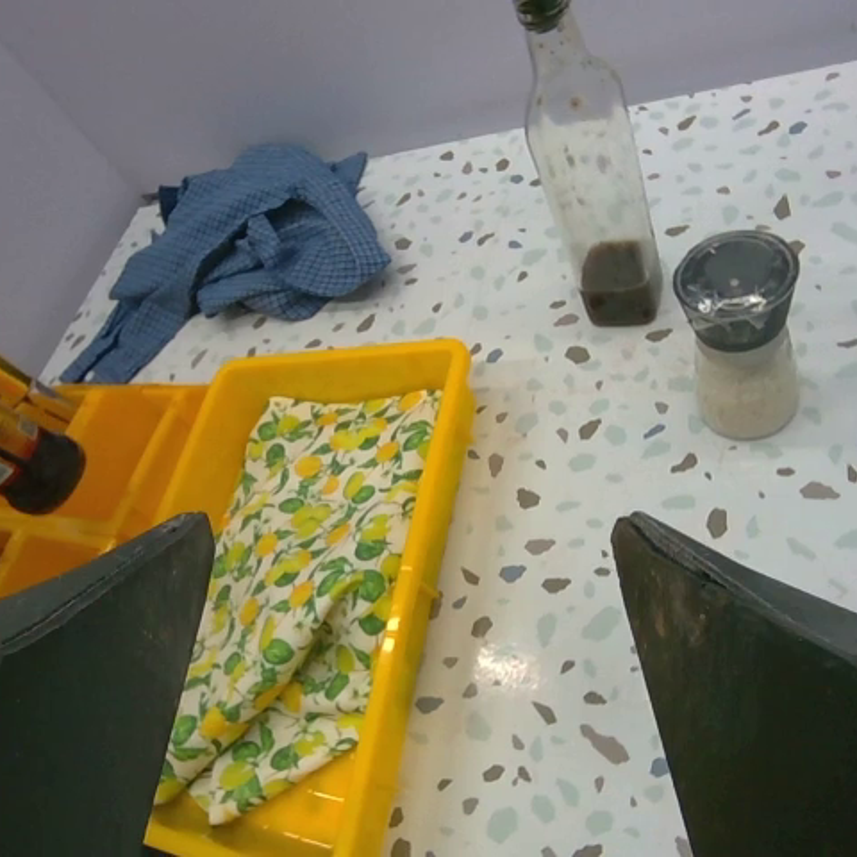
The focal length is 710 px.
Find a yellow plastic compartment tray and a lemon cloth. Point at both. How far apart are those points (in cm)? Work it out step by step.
Yellow plastic compartment tray: pixel (170, 445), depth ≈ 60.3 cm
Lemon cloth: pixel (277, 691), depth ≈ 47.1 cm
Gap in the image plane ≈ 20.2 cm
Depth gap = 60.3 − 47.1 = 13.2 cm
Distance = √(gap in the image plane² + depth gap²) = √(20.2² + 13.2²) = 24.1 cm
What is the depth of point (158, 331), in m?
0.809
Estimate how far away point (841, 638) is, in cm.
7.7
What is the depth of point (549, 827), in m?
0.394
